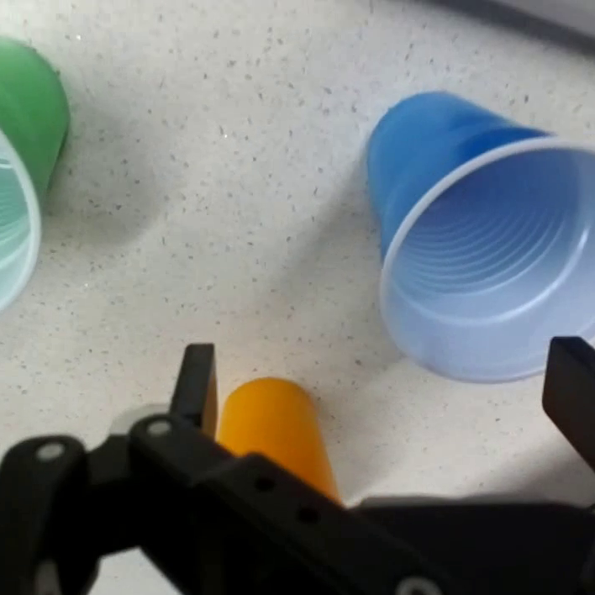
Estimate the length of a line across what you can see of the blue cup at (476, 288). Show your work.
Real size ≈ 9.2 cm
Opposite edges: (443, 375), (538, 130)
Size in pixels = √((538 − 443)² + (375 − 130)²) = 263 px
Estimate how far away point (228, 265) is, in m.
0.330
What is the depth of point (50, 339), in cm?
35.1
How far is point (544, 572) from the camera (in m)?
0.080
